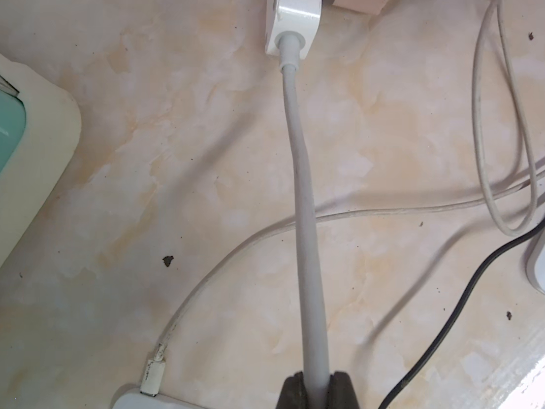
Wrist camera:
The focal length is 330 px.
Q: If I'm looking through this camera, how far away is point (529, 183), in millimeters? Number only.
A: 186
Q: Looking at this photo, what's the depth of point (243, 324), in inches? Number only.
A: 7.9
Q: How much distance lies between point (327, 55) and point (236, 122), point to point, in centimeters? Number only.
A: 7.4
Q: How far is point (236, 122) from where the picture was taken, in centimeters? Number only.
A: 22.2
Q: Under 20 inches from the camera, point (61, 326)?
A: yes
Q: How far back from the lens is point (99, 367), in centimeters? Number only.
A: 20.8
